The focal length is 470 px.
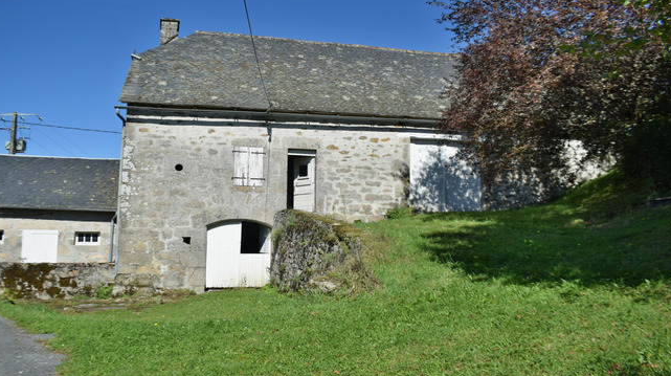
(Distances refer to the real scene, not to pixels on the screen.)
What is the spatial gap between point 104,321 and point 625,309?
740cm

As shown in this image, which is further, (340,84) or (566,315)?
(340,84)

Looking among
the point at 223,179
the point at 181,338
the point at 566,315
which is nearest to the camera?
the point at 566,315

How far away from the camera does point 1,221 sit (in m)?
16.6

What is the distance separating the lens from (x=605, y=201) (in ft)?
35.6

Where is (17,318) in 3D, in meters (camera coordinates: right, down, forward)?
(-5.71, 2.35, 8.12)

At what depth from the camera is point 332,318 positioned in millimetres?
6026

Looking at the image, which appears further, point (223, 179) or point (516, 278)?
point (223, 179)

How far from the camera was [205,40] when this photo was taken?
50.5 ft

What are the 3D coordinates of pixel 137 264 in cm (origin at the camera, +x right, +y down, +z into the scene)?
(-513, 198, 1187)

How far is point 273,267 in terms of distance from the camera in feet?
39.5

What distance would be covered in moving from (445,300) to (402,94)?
9.79 m

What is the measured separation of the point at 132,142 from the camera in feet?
39.7

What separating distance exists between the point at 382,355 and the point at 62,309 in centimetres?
843

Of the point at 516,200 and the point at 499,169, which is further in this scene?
the point at 516,200

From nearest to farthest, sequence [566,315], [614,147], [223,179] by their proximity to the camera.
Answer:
[566,315], [614,147], [223,179]

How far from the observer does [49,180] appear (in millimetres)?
17870

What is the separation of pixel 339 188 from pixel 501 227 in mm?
4872

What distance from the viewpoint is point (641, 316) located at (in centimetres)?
459

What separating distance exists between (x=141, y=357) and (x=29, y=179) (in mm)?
16077

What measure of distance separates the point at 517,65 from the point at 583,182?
21.0 feet

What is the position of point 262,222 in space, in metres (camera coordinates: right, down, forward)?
(-2.03, 0.95, 12.80)

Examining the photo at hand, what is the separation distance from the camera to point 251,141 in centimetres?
1291
